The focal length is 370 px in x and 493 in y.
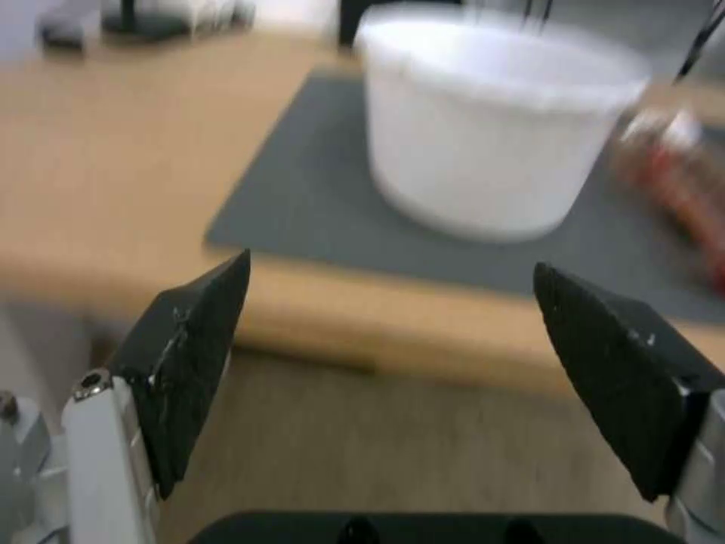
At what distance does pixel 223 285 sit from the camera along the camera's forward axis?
107mm

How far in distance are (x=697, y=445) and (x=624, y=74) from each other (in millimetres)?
290

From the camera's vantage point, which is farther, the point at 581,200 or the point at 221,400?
the point at 221,400

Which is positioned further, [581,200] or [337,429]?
[337,429]

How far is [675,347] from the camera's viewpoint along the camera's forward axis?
0.260 feet

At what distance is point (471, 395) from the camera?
1.13m

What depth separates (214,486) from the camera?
92.5 centimetres

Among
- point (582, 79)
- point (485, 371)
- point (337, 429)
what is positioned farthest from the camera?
point (337, 429)

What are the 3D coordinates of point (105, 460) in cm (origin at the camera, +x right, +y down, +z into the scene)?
(-4.4, 2.4, 6.3)

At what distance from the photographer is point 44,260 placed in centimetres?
25.5

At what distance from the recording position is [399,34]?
374 mm

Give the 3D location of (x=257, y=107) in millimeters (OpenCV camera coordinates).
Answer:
(-134, -161, 478)

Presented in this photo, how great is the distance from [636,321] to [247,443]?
1050mm

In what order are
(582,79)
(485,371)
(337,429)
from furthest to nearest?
(337,429) > (582,79) > (485,371)

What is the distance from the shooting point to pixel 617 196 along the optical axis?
354mm

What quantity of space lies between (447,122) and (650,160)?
0.25 meters

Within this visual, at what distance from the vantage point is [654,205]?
0.34 metres

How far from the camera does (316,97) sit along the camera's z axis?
512mm

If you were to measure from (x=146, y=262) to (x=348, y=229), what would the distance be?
0.15 meters

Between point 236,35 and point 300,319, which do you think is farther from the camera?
point 236,35

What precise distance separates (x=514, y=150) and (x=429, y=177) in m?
0.06

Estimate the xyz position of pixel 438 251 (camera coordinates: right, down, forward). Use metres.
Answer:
(0.059, -0.012, 0.280)

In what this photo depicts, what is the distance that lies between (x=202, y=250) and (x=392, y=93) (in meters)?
0.16
